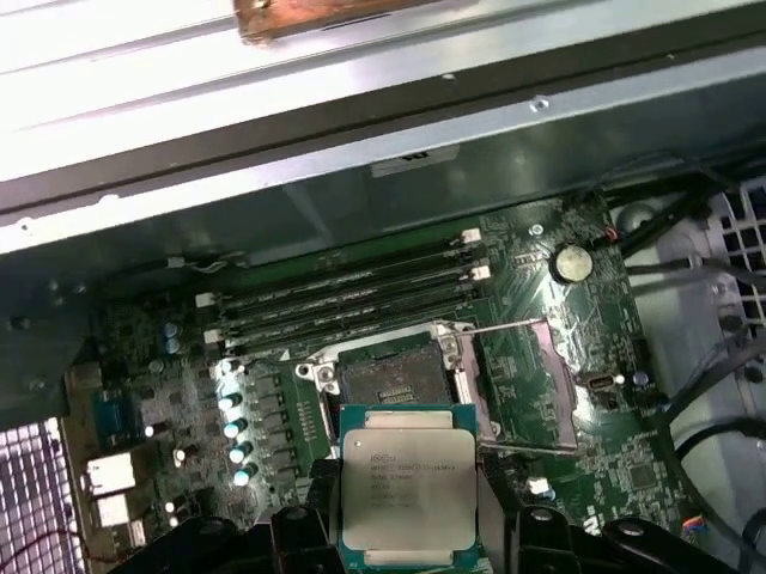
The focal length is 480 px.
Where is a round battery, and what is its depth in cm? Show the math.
Location: (573, 261)
Endpoints: (548, 264), (594, 264)
Size in pixels = 594 - 548 = 46 px
Physical size: about 2.4 cm
Depth = focal length * physical size / size in pixels = 480 * 2.4 / 46 = 25.0 cm
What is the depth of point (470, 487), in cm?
15.1
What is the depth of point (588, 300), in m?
0.27
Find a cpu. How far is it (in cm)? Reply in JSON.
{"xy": [407, 478], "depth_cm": 15.3}
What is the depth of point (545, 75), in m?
0.12
